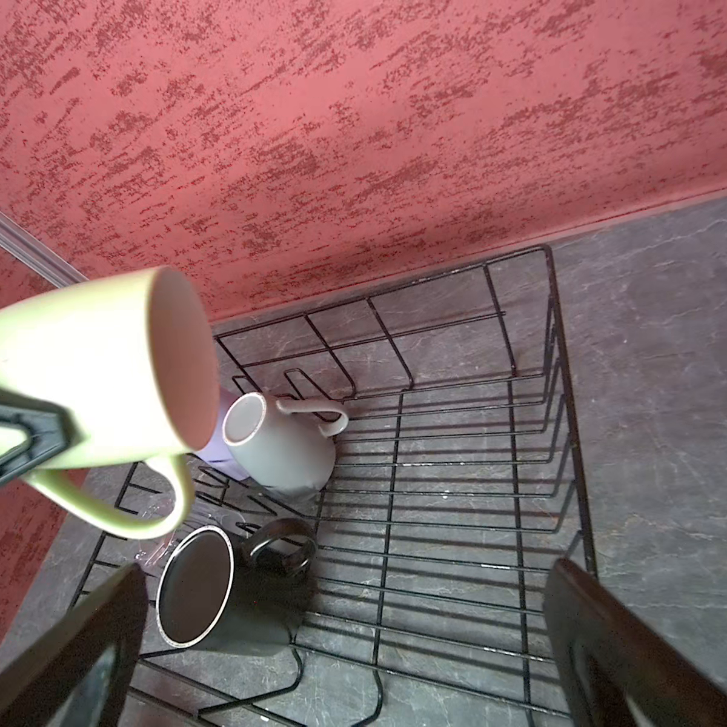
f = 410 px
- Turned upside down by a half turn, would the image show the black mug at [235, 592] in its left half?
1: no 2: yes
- 1
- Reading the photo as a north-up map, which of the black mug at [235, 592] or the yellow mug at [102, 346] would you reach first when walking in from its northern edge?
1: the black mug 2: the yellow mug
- 2
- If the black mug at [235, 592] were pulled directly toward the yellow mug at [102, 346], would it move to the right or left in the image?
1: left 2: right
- 1
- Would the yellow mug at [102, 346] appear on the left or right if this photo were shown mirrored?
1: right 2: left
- 1
